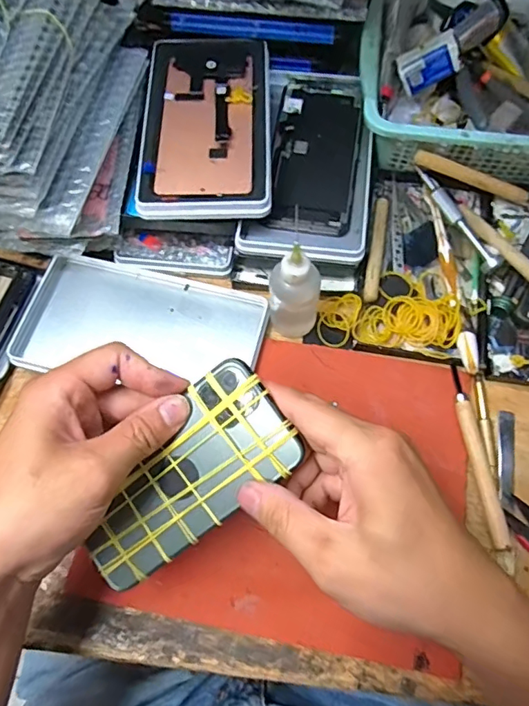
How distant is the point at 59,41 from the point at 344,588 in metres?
0.381

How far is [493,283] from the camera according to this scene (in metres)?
0.403

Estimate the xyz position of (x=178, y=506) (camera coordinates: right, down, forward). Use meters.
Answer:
(-0.048, 0.086, 0.283)

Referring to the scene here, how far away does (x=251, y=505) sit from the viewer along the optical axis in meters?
0.262

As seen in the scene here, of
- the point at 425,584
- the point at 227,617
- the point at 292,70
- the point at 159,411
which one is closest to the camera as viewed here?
the point at 425,584

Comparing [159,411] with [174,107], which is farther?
[174,107]

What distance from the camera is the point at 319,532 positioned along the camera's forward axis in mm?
237

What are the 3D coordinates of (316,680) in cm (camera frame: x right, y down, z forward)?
(3.2, 20.3, 31.3)

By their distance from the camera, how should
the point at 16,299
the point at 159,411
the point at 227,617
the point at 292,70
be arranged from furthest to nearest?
the point at 292,70 > the point at 16,299 > the point at 227,617 > the point at 159,411

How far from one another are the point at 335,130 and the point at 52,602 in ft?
1.380

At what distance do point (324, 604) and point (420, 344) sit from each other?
0.655 feet

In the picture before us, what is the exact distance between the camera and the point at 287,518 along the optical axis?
24.8 centimetres

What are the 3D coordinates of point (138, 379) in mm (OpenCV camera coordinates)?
(-70, 15, 278)

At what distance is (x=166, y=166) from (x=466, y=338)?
0.257 metres

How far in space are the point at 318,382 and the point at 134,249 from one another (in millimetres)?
187

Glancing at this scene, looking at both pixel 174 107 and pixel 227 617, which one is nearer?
pixel 227 617

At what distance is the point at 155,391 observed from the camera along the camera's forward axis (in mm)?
279

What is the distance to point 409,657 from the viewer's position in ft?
1.018

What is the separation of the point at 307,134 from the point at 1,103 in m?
0.237

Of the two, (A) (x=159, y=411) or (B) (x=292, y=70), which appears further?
(B) (x=292, y=70)

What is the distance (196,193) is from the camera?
37.0 centimetres

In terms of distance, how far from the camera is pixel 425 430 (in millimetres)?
365

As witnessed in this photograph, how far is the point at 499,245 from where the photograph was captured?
38.4 cm
